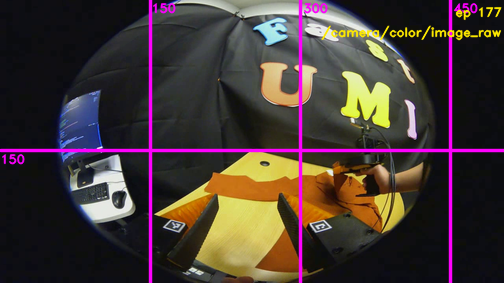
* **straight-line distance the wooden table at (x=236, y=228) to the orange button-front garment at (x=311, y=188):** 35.9 centimeters
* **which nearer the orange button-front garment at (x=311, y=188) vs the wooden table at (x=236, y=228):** the wooden table
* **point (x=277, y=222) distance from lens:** 26.7 centimeters
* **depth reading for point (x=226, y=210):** 29.7 centimeters
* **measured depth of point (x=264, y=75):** 62.9 centimeters
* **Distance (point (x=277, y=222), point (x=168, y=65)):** 95.4 centimeters
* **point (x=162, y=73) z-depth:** 47.1 centimeters
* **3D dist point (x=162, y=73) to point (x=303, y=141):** 93.4 centimeters
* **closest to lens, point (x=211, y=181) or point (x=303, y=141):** point (x=211, y=181)
